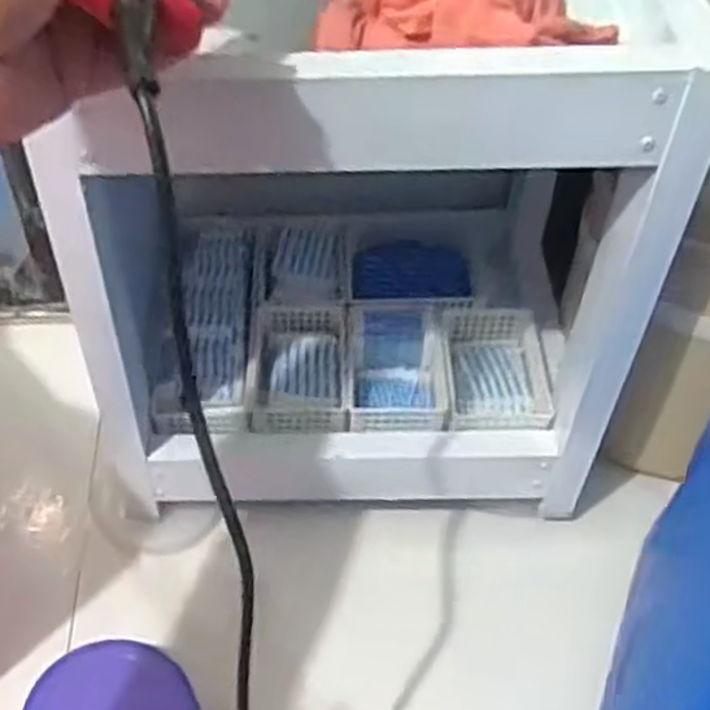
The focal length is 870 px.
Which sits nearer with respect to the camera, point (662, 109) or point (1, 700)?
point (662, 109)

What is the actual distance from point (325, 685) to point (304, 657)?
0.027m

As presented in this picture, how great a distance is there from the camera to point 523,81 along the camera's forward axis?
470mm

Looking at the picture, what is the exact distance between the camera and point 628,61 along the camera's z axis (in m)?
0.465

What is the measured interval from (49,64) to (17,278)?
0.512 m

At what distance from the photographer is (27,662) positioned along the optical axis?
0.590m

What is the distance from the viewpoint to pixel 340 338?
724 millimetres

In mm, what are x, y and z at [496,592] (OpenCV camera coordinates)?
(109, 184, 656)

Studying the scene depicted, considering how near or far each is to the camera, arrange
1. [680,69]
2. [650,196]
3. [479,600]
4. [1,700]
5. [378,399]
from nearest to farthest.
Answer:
1. [680,69]
2. [650,196]
3. [1,700]
4. [479,600]
5. [378,399]

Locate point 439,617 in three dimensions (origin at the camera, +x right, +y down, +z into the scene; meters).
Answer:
(0.064, 0.199, 0.639)

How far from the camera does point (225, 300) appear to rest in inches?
29.27

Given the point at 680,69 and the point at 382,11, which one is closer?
the point at 680,69

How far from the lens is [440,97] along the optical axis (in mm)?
478

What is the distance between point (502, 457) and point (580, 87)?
0.882 feet

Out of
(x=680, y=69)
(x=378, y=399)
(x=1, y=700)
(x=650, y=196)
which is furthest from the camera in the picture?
(x=378, y=399)

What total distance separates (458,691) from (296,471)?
202 millimetres

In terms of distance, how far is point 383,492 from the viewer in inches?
26.09

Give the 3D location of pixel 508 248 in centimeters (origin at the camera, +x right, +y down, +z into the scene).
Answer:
(13.4, -8.8, 82.2)

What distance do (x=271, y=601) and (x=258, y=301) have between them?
0.258m

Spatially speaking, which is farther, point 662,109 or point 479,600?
point 479,600

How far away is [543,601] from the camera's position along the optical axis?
2.118 ft

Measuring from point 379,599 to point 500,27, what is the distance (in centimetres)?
39.0

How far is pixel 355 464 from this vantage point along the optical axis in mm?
630
